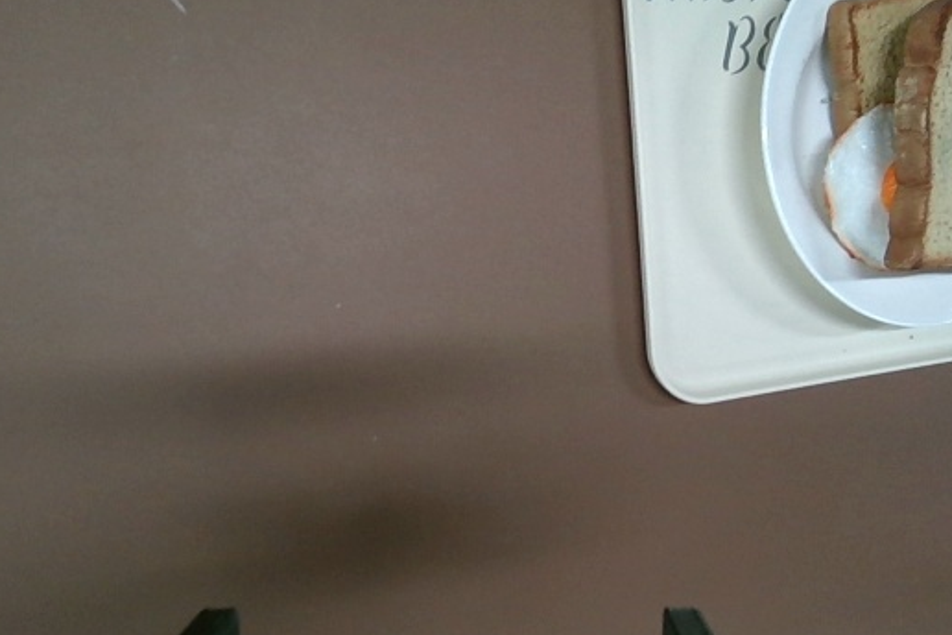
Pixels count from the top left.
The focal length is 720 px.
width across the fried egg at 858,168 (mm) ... 36
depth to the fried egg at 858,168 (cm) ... 38.7
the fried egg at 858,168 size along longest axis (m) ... 0.076
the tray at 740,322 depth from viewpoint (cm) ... 40.9
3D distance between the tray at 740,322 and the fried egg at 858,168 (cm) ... 10.3
